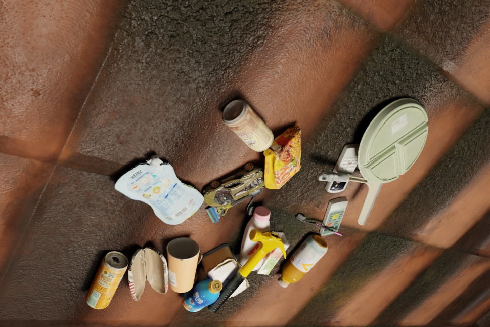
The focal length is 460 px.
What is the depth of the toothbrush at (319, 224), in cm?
130.4
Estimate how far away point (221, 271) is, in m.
1.219
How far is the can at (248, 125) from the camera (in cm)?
93.9
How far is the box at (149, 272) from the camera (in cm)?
111.6
